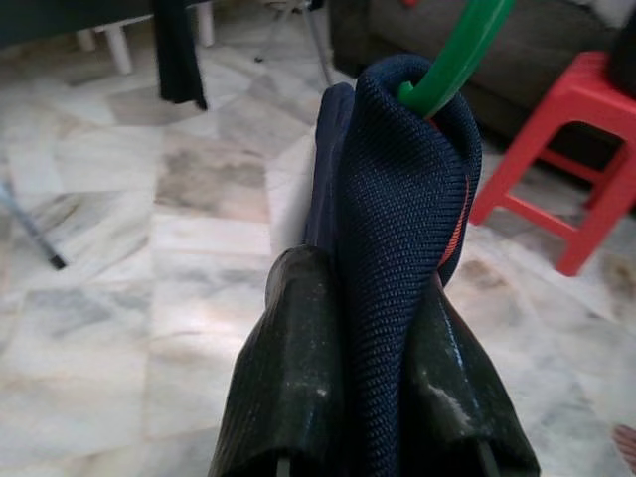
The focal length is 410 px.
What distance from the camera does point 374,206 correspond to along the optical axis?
0.065 metres

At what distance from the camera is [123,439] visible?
0.700 metres

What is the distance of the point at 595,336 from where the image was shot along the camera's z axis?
973 mm

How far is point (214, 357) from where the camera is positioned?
31.90 inches

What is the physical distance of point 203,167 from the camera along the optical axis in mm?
1152

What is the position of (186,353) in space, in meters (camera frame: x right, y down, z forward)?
(-0.275, 0.235, 0.807)

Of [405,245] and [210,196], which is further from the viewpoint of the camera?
[210,196]

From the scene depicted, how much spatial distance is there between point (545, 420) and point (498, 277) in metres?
0.351

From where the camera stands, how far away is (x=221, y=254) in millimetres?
963

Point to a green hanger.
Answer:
[460,56]

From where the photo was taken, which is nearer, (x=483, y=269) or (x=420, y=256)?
(x=420, y=256)

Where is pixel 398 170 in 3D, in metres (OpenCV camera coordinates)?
(0.013, -0.011, 0.065)

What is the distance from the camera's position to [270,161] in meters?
1.206

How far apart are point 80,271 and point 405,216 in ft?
3.268

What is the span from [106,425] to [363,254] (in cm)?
82.7

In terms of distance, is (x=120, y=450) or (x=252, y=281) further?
(x=252, y=281)

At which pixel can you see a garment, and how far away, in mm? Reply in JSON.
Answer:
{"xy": [397, 228], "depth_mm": 62}

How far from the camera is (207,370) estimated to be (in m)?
0.792

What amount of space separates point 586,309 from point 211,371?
939 mm
